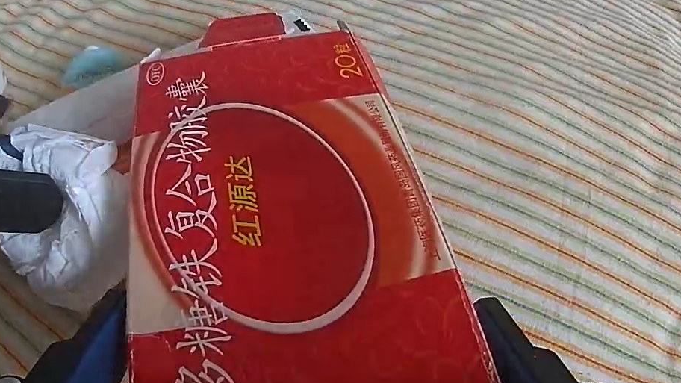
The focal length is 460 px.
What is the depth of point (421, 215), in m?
0.10
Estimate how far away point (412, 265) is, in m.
0.09
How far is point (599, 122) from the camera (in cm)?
17.8
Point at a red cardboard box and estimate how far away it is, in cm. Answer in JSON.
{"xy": [305, 336], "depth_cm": 8.6}
